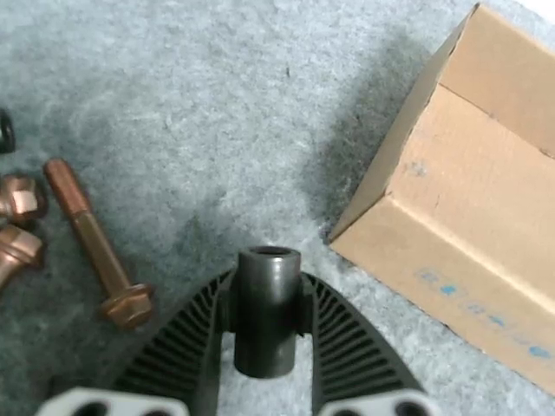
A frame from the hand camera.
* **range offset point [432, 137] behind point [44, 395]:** 10 centimeters.
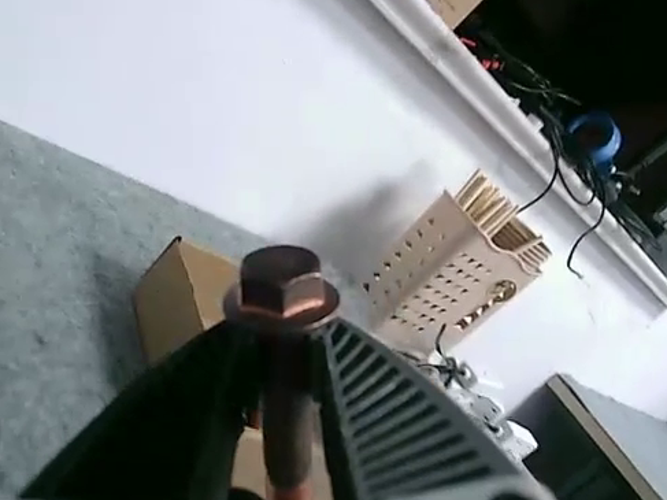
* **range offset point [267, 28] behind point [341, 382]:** 37 centimeters.
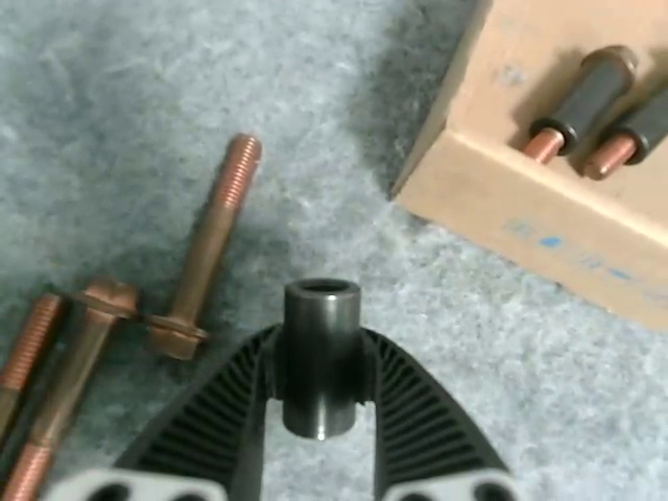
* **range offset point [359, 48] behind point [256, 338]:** 6 centimeters.
